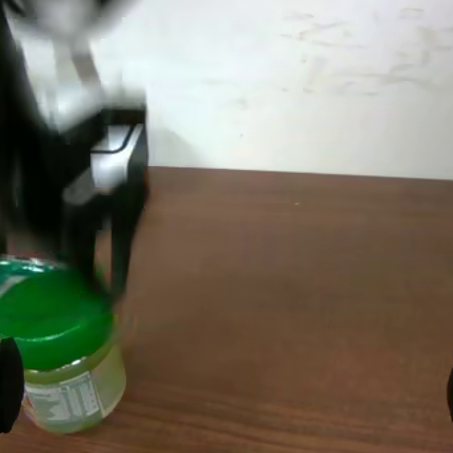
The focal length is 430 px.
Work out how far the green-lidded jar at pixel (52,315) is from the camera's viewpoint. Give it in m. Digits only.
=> 0.241
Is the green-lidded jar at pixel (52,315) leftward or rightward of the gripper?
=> left
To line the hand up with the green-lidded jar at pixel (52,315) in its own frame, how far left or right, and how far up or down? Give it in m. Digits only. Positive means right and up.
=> (-0.097, -0.082)
